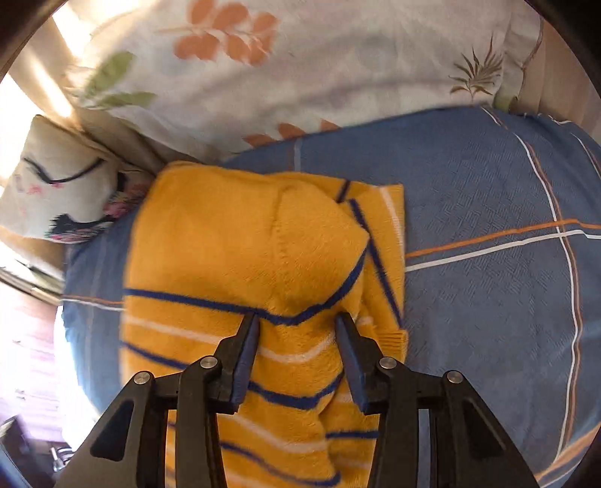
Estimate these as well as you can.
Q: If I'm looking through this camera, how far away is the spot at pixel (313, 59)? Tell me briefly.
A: 0.130m, roughly.
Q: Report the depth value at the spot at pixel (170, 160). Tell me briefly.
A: Depth: 0.317m.
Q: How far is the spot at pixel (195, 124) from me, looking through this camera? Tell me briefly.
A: It's about 0.200m away.
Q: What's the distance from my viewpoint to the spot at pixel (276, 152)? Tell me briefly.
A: It's roughly 0.230m from the lens.
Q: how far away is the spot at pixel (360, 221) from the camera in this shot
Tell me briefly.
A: Maybe 0.138m.
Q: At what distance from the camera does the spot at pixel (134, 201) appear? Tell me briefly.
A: Close to 0.317m.
